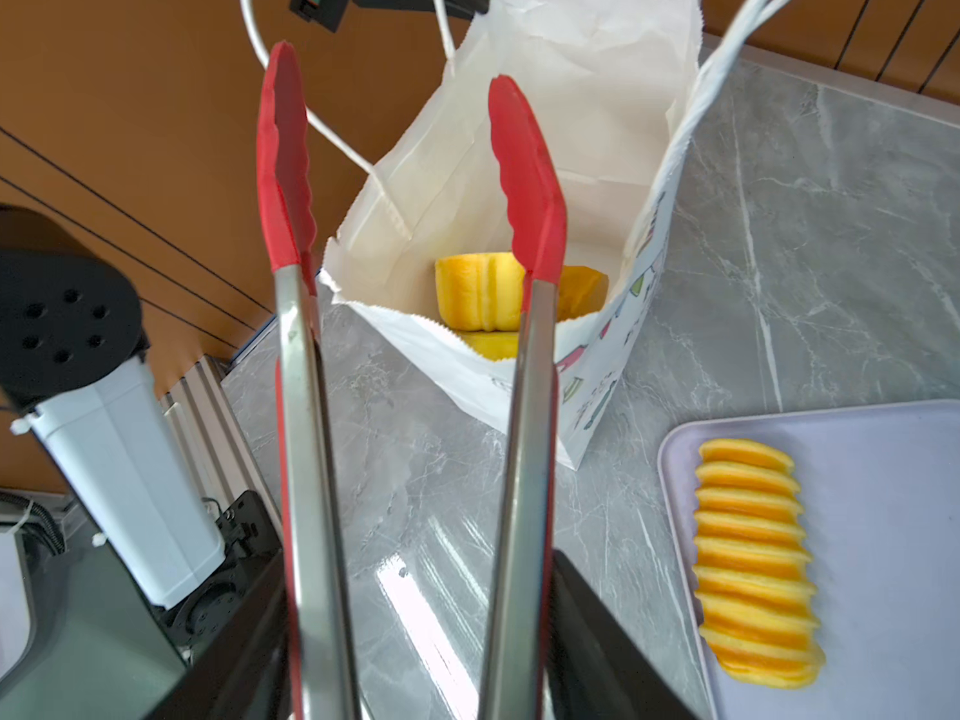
If the camera pans steadily, which direction, left or right, keeps the ridged long loaf at (754, 558) in view the longest?
Right.
To slip past the flat lilac tray at (920, 550) without contact, should the gripper travel along the left or right part of the frame?
Left.
Sliding the ridged long loaf at (754, 558) straight sideways out of the frame, which way is the shorter trip, right or left?
Right.
Cropping away the half of the image with the part of the flat lilac tray at (920, 550), which half would be kept, right or left?
Left.
